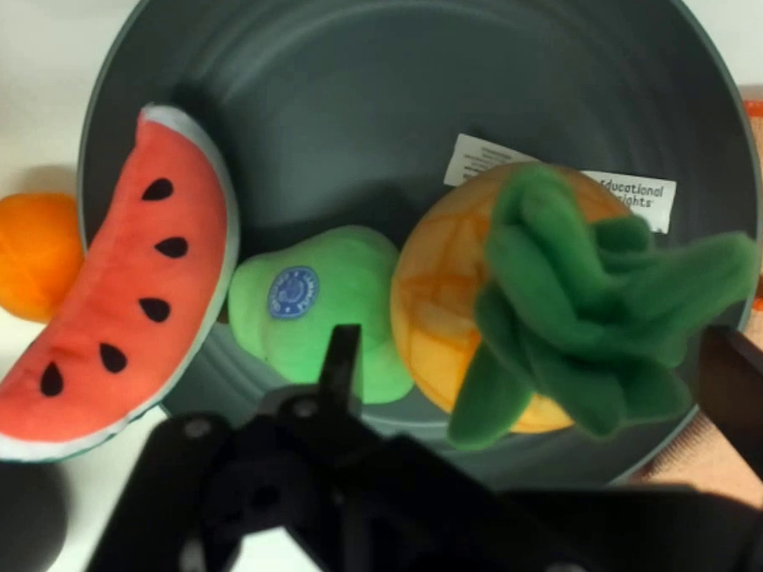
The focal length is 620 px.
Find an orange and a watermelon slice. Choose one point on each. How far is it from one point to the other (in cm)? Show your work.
Orange: pixel (31, 256), depth ≈ 24.4 cm
Watermelon slice: pixel (132, 302), depth ≈ 21.7 cm
Gap across the image ≈ 5.4 cm
Depth gap = 24.4 − 21.7 = 2.7 cm
Straight-line distance = √(gap across the image² + depth gap²) = √(5.4² + 2.7²) = 6.0 cm
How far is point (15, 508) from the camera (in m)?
0.296
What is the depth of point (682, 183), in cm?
21.5
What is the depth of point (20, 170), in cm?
27.2
